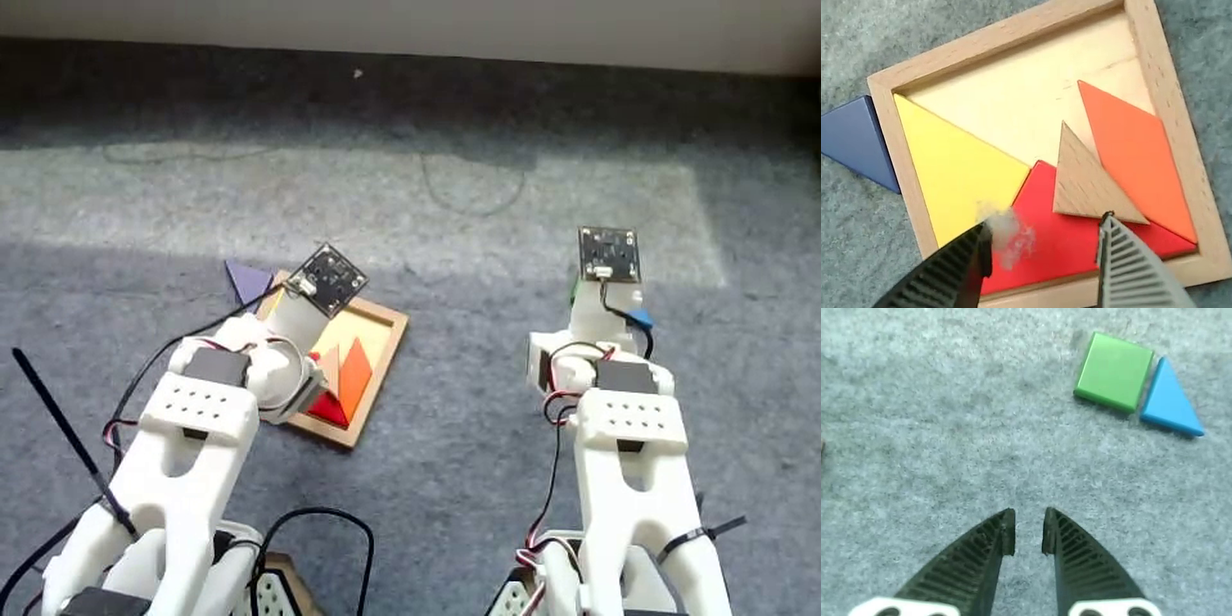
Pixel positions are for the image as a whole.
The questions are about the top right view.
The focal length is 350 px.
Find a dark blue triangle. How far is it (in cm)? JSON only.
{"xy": [848, 136], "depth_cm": 16.0}
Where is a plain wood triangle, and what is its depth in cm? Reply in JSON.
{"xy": [1086, 184], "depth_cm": 13.7}
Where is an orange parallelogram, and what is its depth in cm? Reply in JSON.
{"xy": [1137, 155], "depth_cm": 13.5}
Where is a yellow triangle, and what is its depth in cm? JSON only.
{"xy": [954, 167], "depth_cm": 14.8}
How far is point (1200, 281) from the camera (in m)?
0.131
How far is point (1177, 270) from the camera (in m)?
0.132
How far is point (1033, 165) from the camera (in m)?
0.149
